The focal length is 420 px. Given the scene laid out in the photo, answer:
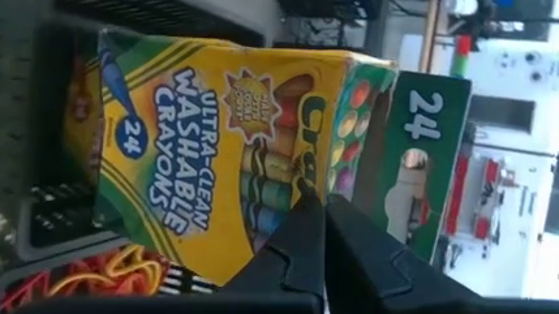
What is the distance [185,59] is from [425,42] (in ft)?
9.260

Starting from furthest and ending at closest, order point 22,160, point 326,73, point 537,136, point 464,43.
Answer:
point 537,136, point 464,43, point 22,160, point 326,73

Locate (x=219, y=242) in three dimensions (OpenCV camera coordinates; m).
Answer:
(-0.018, 0.026, 0.129)

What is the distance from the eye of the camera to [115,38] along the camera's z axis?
0.485 ft

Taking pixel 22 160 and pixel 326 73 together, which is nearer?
pixel 326 73

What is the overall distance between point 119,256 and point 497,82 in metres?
3.813

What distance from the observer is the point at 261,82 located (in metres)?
0.117

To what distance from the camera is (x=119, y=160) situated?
0.152 meters

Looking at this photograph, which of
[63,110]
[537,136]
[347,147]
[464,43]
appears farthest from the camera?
[537,136]

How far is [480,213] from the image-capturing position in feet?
11.720

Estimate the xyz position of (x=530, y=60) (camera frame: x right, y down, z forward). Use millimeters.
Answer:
(2052, -785, 3345)

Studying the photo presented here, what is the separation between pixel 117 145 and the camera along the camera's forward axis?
0.151 m

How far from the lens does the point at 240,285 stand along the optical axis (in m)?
0.062

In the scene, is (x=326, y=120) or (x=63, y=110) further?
(x=63, y=110)

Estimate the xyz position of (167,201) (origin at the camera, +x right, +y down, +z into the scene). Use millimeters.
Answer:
(-37, 14, 141)

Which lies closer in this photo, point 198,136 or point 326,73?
point 326,73

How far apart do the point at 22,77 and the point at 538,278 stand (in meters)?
4.046

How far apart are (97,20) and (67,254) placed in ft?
0.356

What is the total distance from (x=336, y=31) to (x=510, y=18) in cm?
167.8

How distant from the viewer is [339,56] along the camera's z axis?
4.11 inches

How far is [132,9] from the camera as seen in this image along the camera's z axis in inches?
7.70

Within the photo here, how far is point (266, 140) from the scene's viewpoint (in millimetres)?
117

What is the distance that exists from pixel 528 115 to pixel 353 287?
12.756 feet
